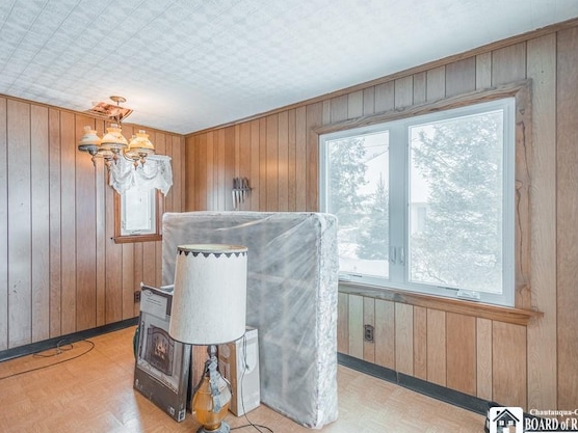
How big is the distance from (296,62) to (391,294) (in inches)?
73.7

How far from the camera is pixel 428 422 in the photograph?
211 centimetres

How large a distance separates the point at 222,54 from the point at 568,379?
2.93 meters

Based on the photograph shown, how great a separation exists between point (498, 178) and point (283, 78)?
172 centimetres

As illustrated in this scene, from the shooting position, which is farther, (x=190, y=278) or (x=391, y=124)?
(x=391, y=124)

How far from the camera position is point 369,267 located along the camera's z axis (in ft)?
9.07

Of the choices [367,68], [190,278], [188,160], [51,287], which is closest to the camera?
[190,278]

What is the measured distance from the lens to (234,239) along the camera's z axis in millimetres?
2428

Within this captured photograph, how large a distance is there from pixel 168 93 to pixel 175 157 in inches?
58.8

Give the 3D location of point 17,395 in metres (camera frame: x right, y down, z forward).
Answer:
(-1.97, 1.30, 2.41)

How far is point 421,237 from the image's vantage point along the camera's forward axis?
8.10ft

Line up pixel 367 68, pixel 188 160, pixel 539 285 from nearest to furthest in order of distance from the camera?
pixel 539 285 → pixel 367 68 → pixel 188 160

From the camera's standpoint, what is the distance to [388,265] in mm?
2652

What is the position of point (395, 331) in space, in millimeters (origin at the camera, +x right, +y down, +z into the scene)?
(825, 894, 2566)

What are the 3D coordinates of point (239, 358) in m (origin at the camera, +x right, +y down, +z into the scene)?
(-0.32, 0.92, 2.15)

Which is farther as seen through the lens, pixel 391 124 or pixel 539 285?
pixel 391 124

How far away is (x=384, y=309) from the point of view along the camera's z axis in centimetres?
263

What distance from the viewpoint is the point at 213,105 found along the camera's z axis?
10.8 ft

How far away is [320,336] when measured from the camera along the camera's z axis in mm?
1997

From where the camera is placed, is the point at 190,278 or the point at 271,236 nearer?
the point at 190,278

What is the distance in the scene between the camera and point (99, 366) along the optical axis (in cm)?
288

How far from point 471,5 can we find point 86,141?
286cm

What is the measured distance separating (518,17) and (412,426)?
249 cm
